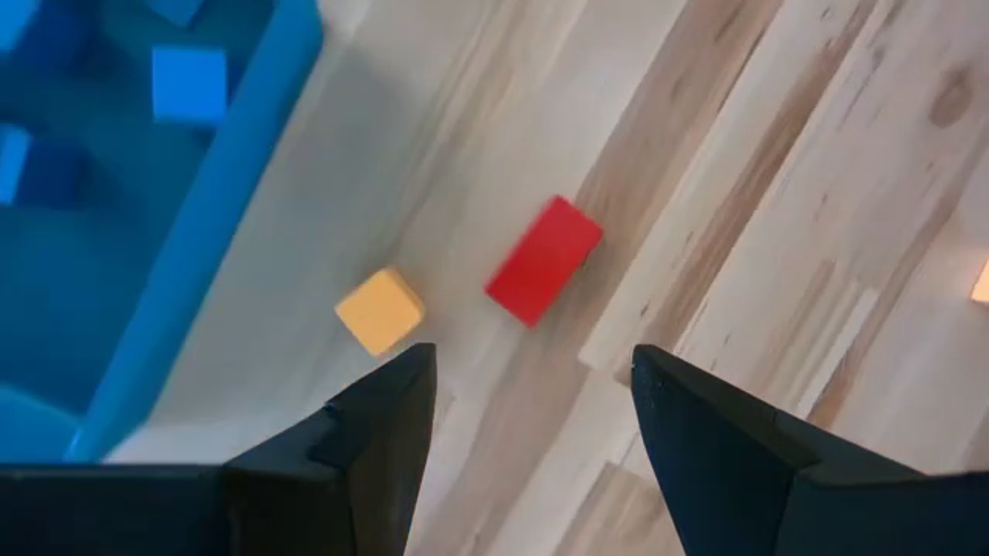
> The blue block at (190, 68) vs. the small orange cube at (379, 311): which is farther from the gripper fingertips?
1) the small orange cube
2) the blue block
2) the blue block
> Getting the small orange cube at (379, 311) to the red block at (561, 238) means moving it which way on screen, right or left?
1) right
2) left
1) right
> In the image, should the red block at (561, 238) move up or down to reach the blue block at (190, 68)?
1) up
2) down
1) up
> Does a forward translation of 0.18 meters leave the gripper's fingertips short of the point level with the red block at (561, 238)?
1) Yes
2) No
2) No
